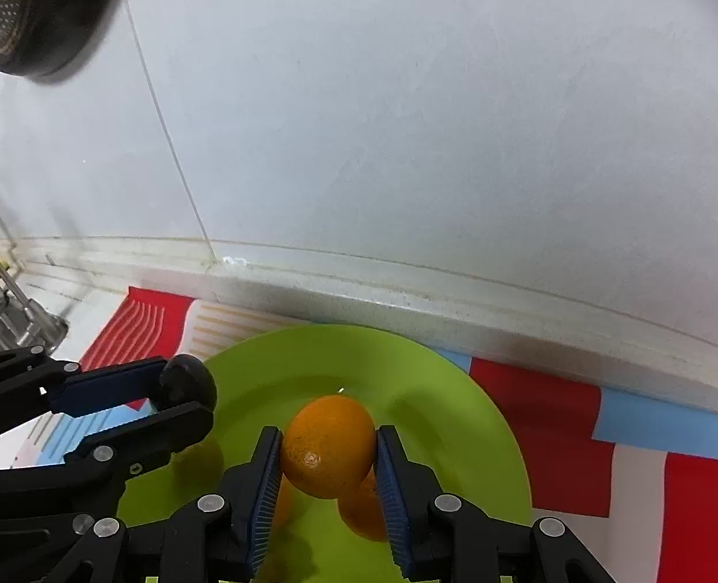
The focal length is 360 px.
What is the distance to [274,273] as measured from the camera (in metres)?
0.233

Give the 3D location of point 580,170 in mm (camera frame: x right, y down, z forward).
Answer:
(96, -55, 127)

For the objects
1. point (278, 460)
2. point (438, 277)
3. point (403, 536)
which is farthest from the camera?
point (438, 277)

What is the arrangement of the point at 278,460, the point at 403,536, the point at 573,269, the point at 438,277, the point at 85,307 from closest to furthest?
1. the point at 403,536
2. the point at 278,460
3. the point at 573,269
4. the point at 438,277
5. the point at 85,307

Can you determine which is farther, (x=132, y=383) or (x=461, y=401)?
(x=461, y=401)

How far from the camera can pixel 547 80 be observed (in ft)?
0.355

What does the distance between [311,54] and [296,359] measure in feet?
0.553

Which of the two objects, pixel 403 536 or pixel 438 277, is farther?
pixel 438 277

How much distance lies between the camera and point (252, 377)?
0.669 ft

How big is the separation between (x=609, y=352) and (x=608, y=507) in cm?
8.9

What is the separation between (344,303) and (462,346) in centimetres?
7.6

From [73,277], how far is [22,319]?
0.092 metres

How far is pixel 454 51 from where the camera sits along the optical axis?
0.376ft

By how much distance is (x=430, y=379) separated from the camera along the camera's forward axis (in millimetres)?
190

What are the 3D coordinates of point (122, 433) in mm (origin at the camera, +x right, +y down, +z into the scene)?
(-80, 46, 94)

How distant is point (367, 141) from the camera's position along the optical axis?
157 millimetres

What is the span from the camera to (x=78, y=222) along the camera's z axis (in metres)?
0.282

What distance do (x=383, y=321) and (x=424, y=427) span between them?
2.66 inches

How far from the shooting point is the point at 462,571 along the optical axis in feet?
0.161

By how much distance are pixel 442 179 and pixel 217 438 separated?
0.184 meters

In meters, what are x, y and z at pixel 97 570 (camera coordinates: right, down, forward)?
(-0.049, 0.051, 0.037)

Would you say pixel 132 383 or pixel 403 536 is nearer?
pixel 403 536

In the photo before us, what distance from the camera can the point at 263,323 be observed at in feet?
0.777
